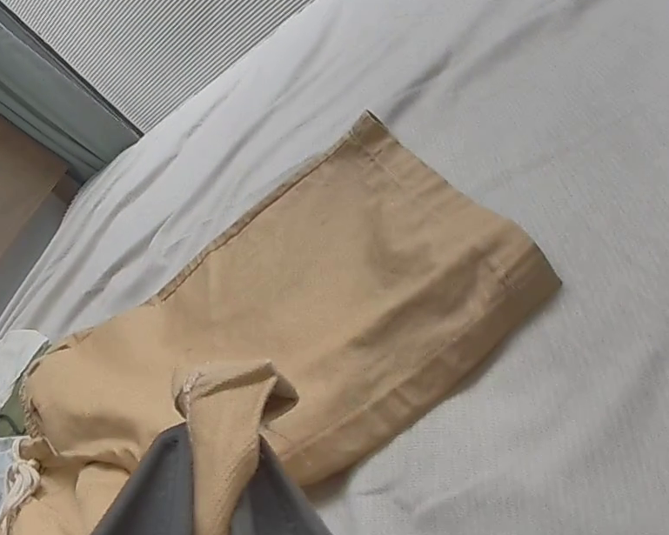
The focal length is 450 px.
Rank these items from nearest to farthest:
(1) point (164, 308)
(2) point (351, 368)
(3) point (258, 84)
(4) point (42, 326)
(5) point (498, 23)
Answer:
(2) point (351, 368) → (5) point (498, 23) → (1) point (164, 308) → (4) point (42, 326) → (3) point (258, 84)

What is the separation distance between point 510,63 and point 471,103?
4.5cm

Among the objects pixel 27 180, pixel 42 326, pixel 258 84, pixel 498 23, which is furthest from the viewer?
pixel 27 180

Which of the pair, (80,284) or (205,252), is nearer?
(205,252)

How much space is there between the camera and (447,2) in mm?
451

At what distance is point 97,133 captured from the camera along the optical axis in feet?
3.887

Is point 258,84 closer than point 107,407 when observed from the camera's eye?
No

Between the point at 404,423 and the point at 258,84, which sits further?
the point at 258,84

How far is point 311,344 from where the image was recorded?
0.279 m

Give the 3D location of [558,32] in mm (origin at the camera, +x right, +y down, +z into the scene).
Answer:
(177, -164, 304)

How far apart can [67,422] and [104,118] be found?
3.781ft

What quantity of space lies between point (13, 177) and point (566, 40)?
53.85 inches

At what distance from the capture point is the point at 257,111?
63.3 centimetres

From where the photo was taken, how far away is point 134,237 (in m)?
0.623

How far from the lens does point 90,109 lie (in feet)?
3.746

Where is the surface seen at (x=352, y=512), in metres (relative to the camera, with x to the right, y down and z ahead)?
(0.013, 0.113, 0.203)

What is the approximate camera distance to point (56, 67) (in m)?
1.070

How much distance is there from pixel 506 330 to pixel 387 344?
0.185 ft

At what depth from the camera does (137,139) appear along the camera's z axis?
125.6cm

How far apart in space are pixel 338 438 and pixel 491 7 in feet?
1.278

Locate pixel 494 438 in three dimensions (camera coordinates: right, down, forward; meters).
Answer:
(0.068, 0.071, 0.188)

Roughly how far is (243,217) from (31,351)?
0.369 meters

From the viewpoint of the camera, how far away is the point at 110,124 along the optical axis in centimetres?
119.5
